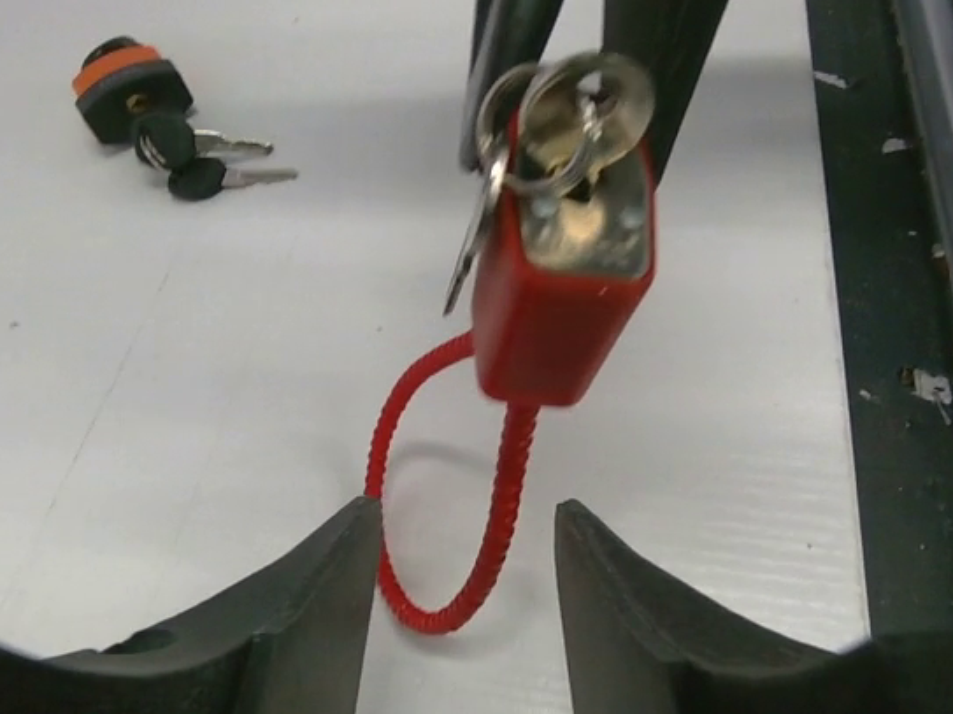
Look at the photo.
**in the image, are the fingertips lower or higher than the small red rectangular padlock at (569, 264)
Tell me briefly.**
In the image, the fingertips appear lower than the small red rectangular padlock at (569, 264).

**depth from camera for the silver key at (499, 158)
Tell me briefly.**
About 7.7 centimeters.

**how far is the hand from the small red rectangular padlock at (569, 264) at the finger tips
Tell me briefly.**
The gap is 8.3 centimeters.

